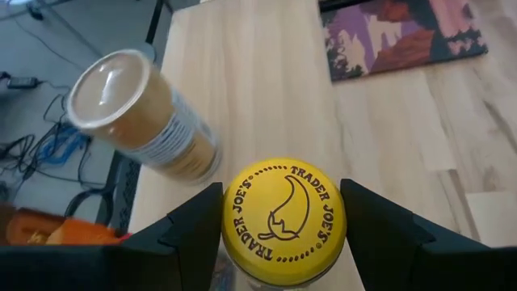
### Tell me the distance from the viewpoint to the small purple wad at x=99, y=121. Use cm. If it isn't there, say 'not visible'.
not visible

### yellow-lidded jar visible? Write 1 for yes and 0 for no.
1

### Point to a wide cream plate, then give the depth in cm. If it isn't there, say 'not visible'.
not visible

